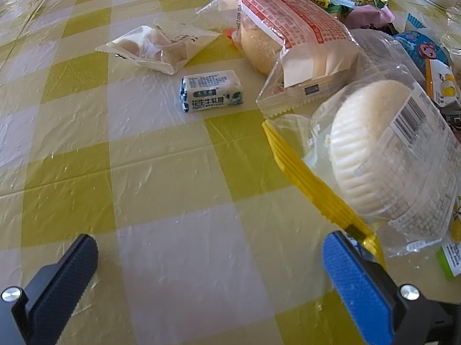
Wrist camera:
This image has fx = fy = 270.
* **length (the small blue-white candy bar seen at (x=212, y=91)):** 4 centimetres.
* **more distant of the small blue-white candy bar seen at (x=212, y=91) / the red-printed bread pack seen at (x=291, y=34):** The small blue-white candy bar.
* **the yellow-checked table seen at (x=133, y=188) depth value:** 13 centimetres.
